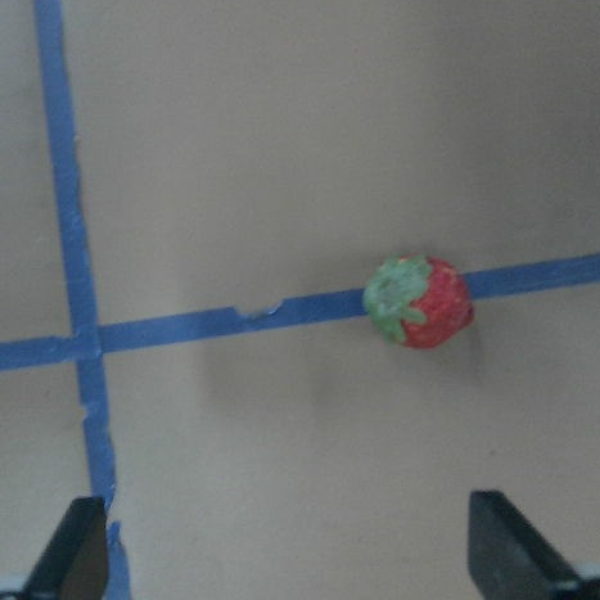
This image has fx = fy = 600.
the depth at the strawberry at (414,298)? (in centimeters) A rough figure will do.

Roughly 19 centimeters from the viewpoint.

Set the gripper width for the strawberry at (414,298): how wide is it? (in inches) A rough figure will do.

Around 1 inch, I'd say.

